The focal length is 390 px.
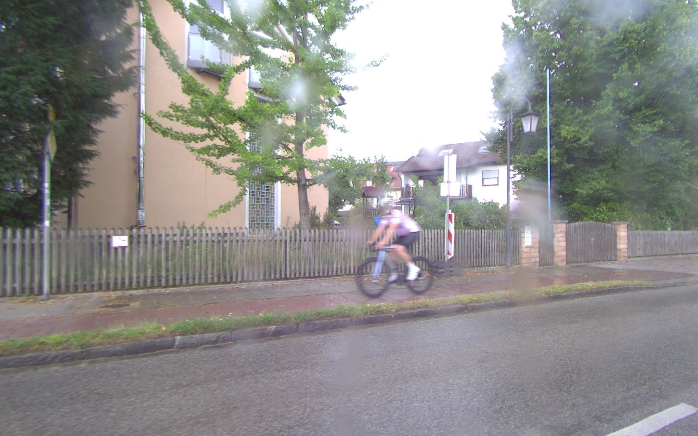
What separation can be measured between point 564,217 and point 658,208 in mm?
5207

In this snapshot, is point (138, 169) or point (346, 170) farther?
point (138, 169)

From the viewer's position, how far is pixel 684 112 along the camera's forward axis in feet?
47.1

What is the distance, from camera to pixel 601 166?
14623 millimetres

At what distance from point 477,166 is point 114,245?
109ft

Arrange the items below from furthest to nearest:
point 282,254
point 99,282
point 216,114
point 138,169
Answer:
1. point 138,169
2. point 216,114
3. point 282,254
4. point 99,282

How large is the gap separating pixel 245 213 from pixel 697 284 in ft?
46.3

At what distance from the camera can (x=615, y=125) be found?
1440 centimetres

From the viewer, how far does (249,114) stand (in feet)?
21.9

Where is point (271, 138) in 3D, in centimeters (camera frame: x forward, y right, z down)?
(896, -177, -175)

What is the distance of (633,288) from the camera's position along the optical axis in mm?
8555

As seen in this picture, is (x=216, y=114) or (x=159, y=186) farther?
(x=159, y=186)

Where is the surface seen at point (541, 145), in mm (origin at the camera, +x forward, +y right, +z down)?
(14999, 7438, -2719)

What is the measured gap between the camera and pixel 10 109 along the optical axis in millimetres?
5579

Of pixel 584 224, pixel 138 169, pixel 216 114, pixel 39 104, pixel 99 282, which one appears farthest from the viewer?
pixel 584 224

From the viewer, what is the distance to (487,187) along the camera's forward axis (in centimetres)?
3488

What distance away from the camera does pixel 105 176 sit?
11593 mm

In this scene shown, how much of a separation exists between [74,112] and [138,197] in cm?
611

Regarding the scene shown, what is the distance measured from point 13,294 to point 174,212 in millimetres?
7440

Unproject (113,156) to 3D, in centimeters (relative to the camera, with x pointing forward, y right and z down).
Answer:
(1178, -701, -175)

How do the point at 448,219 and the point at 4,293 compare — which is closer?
the point at 4,293

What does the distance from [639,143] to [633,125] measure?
4.88ft

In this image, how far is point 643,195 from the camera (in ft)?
51.0
